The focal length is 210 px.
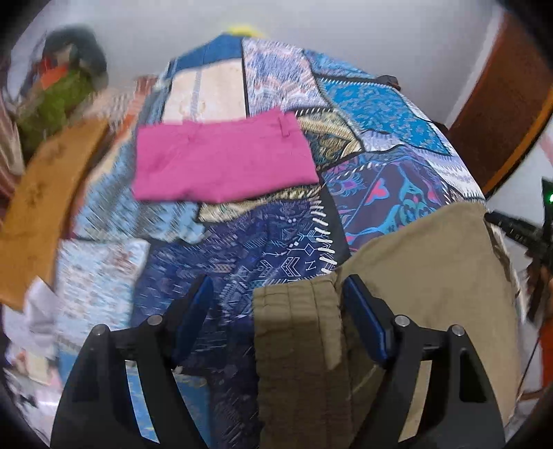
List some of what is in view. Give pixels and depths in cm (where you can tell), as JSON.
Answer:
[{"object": "patchwork bedspread", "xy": [276, 242], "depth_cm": 18.8}, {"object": "wooden board", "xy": [37, 207]}, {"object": "ribbed elastic waistband", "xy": [293, 332], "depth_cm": 11.1}]

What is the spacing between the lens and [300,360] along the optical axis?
0.101 meters

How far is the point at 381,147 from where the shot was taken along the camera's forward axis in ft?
0.876

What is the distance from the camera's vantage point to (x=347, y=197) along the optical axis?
20.6 cm

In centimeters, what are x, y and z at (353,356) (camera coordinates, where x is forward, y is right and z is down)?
(9.9, 4.4, 7.7)

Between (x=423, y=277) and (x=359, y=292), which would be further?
(x=423, y=277)

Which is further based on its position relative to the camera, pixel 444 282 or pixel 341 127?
pixel 341 127

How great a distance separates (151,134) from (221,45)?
0.341m

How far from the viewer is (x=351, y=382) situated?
3.54 inches

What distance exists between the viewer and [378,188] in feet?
0.652

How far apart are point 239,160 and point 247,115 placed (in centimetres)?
13.2

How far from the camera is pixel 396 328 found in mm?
66

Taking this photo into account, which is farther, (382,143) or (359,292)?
(382,143)

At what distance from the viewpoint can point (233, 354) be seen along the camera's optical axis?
13.1 cm

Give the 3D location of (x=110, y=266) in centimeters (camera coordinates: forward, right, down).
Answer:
(17.3, -18.1, 4.7)

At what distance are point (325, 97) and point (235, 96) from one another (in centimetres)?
19.1

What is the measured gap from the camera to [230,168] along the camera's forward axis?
11.13 inches

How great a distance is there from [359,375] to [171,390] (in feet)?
0.334
